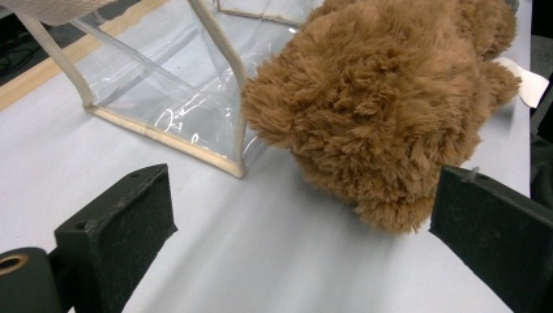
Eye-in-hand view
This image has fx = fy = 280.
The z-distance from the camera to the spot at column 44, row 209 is 9in.
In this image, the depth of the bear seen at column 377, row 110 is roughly 5in.
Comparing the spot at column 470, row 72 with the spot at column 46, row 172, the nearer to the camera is the spot at column 470, row 72.
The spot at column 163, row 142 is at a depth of 11in.
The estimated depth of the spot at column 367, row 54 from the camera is 6in.
